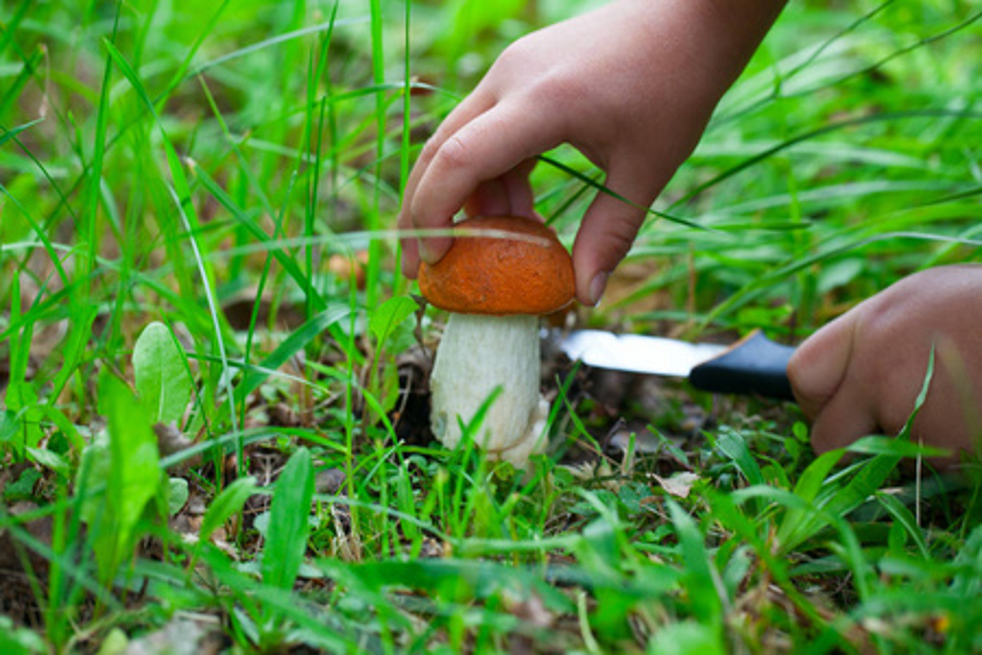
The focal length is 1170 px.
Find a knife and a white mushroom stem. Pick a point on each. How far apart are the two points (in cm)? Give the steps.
Knife: pixel (690, 361), depth ≈ 52.0 cm
White mushroom stem: pixel (485, 376), depth ≈ 46.5 cm
Difference in the image plane ≈ 9.1 cm
Depth difference = 52.0 - 46.5 = 5.5 cm
Distance = √(difference in the image plane² + depth difference²) = √(9.1² + 5.5²) = 10.6 cm
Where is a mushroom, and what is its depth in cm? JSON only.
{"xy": [496, 332], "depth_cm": 46.3}
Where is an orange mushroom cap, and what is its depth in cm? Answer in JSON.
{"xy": [500, 269], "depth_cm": 43.8}
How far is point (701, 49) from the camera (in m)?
0.45
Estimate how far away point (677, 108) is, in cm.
44.6
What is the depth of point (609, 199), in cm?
45.5
